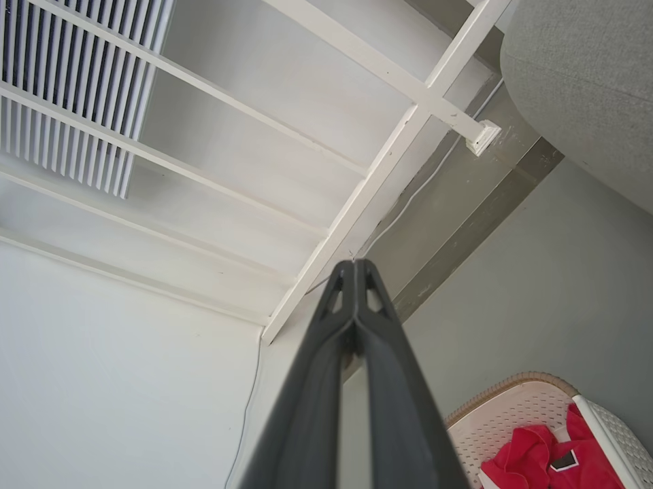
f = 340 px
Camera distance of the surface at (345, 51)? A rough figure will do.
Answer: 0.62 meters
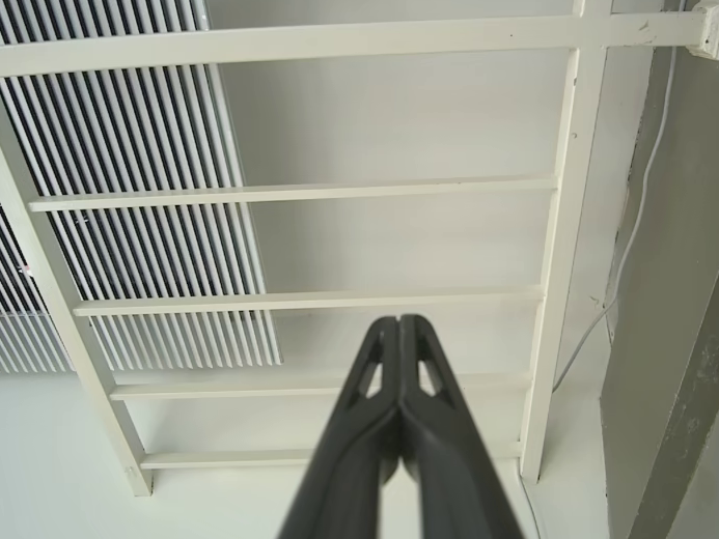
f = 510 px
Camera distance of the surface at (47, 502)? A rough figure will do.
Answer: 1.12 meters
